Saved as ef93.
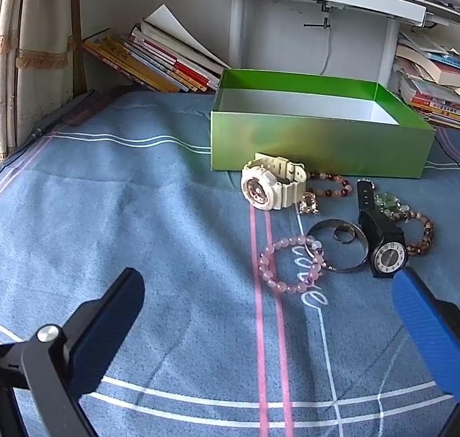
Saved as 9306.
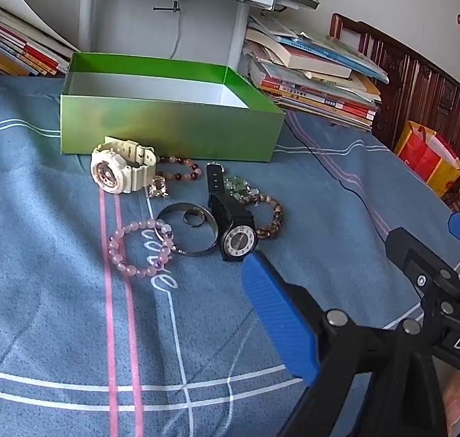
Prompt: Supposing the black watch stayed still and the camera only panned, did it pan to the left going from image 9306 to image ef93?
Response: Yes.

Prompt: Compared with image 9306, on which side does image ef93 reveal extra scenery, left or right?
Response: Left.

